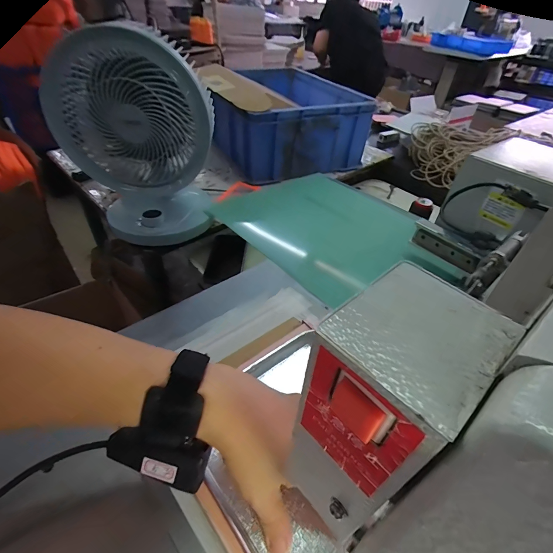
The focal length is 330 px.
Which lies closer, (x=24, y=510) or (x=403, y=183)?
(x=24, y=510)

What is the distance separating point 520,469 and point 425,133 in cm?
103.7

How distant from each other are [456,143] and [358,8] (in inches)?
53.07

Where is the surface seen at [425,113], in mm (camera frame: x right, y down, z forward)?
(491, -538, 1073)

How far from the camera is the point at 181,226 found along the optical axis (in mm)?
568

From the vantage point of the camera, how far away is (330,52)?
6.331 feet

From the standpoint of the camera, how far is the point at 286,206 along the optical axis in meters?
0.691

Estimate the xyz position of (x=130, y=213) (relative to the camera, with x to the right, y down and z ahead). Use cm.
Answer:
(-26.8, -11.6, 60.1)

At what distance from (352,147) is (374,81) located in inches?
52.34

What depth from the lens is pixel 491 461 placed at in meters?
0.068

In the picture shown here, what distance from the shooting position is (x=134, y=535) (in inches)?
13.24

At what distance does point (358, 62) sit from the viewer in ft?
6.132

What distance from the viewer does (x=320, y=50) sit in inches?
74.86

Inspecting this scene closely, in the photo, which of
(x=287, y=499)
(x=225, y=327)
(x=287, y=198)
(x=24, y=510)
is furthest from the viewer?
(x=287, y=198)

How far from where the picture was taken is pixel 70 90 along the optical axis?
45.8 cm

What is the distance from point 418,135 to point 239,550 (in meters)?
1.008

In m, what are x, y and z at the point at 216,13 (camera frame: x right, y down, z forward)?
(-0.214, -0.938, 1.160)

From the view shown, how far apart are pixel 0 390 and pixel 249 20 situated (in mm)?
1588

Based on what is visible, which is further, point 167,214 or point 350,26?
point 350,26

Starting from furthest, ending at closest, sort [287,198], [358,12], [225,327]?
[358,12], [287,198], [225,327]

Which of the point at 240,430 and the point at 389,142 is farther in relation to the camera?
the point at 389,142

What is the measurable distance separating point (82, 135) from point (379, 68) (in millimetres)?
1784

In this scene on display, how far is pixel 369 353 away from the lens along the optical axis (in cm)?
8.9
